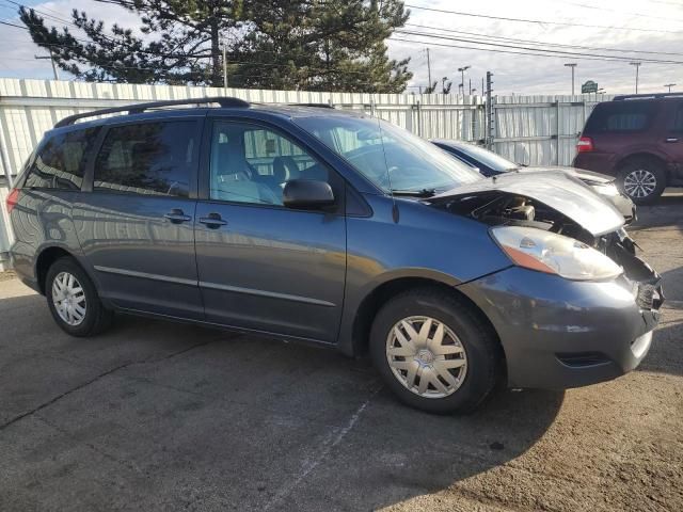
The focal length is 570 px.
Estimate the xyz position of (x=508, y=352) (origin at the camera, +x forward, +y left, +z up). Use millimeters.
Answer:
(2928, -857, -496)

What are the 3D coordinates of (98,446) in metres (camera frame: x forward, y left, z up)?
(3.09, 1.32, -1.03)

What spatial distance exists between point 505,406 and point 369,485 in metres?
1.06

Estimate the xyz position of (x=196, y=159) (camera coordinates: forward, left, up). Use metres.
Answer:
(3.93, 1.00, 0.66)

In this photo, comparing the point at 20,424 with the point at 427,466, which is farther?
the point at 20,424

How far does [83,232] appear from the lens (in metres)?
4.51

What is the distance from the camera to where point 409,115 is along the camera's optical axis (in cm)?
1393

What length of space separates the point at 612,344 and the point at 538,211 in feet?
3.17

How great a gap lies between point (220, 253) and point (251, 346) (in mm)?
1056

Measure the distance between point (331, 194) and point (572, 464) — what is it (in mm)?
1858

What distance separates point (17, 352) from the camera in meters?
4.64

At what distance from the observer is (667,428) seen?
9.75 ft

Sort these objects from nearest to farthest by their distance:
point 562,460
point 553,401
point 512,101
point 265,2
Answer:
1. point 562,460
2. point 553,401
3. point 512,101
4. point 265,2

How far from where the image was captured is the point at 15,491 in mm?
2723

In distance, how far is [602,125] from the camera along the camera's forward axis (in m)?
10.5

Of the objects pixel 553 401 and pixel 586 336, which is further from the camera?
pixel 553 401

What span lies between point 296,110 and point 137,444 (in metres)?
2.37

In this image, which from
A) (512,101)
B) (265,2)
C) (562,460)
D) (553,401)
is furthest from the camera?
(265,2)

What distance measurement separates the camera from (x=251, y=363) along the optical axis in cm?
416

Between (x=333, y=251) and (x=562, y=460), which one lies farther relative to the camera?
(x=333, y=251)

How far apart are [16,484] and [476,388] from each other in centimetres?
235

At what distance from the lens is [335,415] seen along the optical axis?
331 centimetres

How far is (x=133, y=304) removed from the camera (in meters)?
4.38
